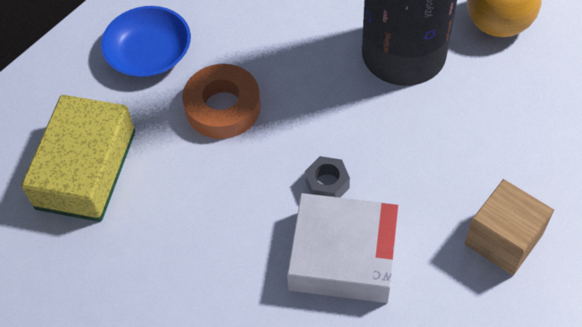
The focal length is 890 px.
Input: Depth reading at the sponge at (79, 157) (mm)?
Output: Roughly 707 mm
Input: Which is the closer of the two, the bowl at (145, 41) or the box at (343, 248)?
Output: The box
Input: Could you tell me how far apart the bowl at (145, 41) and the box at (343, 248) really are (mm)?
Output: Roughly 284 mm
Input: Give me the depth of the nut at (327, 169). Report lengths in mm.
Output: Roughly 729 mm
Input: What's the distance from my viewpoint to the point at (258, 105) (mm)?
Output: Roughly 758 mm
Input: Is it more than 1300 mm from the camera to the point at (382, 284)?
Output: No
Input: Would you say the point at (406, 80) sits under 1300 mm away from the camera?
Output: Yes
